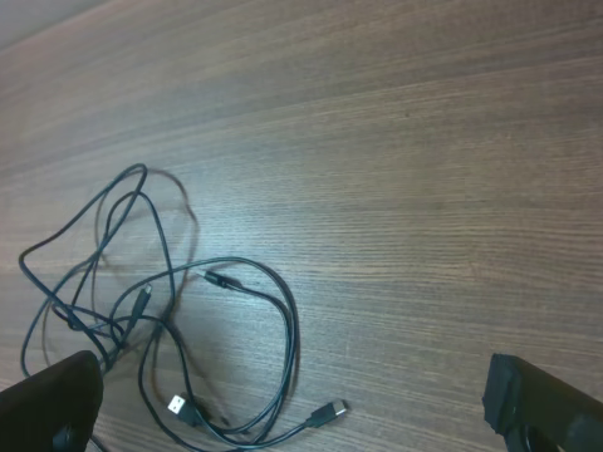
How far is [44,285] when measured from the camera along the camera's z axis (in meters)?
0.449

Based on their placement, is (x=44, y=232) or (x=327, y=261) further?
(x=44, y=232)

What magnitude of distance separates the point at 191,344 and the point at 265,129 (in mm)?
194

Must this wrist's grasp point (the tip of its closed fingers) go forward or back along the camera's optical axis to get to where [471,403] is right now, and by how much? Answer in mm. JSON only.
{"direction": "forward", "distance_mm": 138}

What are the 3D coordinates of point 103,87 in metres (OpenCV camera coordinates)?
(-0.246, -0.173, 0.502)

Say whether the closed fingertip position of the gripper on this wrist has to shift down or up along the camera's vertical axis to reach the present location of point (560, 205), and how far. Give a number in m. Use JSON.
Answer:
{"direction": "up", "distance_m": 0.047}

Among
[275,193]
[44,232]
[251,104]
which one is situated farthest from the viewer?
[44,232]

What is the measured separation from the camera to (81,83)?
53.1cm

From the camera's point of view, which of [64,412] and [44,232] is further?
[44,232]

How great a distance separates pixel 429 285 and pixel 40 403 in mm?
229

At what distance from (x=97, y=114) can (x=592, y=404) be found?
21.39 inches

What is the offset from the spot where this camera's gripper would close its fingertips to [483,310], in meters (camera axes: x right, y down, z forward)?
(0.109, 0.016, 0.148)

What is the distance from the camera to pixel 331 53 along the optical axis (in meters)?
0.350

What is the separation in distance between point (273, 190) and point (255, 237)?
42 mm

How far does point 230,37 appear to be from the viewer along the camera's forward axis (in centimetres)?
41.6

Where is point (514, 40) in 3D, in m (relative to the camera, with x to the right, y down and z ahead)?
(0.146, -0.127, 0.278)

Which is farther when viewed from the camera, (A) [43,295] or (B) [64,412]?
(A) [43,295]

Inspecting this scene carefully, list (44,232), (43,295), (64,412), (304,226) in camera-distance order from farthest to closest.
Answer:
1. (44,232)
2. (43,295)
3. (304,226)
4. (64,412)

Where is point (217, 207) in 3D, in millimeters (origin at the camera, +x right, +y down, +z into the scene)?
(-74, -16, 361)

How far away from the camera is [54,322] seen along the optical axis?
0.424 metres

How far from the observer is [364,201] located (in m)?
0.298

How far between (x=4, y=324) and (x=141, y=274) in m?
0.220

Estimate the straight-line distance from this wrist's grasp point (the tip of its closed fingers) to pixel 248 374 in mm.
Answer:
225

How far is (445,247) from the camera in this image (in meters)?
0.263

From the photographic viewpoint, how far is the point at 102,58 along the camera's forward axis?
52.2 centimetres

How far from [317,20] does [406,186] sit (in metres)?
0.187

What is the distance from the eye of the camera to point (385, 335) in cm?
26.5
